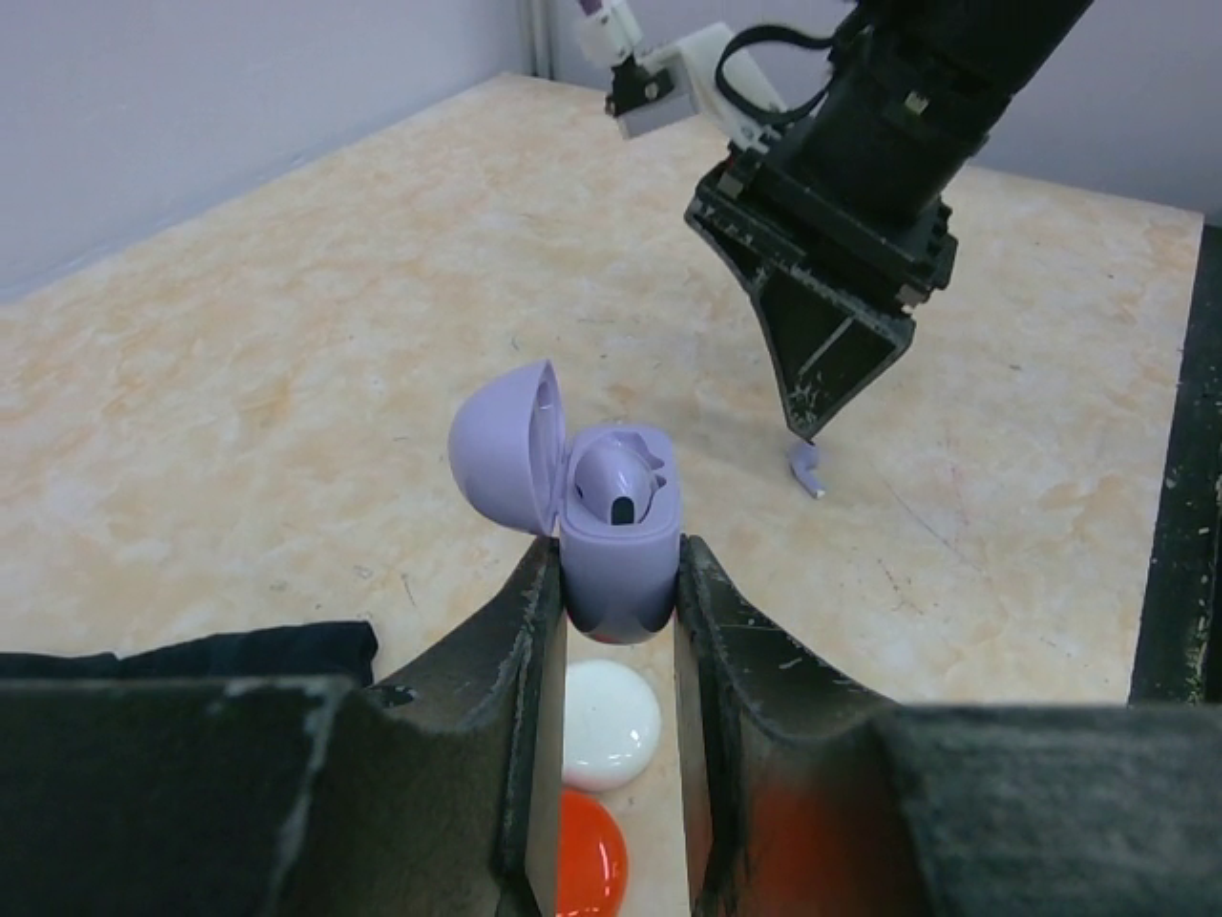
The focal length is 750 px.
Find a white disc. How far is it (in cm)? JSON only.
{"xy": [613, 717], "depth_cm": 27.3}
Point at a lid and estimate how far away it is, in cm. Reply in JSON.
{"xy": [506, 430], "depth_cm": 11.7}
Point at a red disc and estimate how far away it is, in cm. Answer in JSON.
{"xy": [592, 870], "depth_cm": 23.9}
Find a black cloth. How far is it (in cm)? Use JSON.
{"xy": [340, 648], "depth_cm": 29.0}
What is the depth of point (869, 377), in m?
0.306
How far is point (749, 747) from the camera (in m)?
0.068
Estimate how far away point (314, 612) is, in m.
0.332
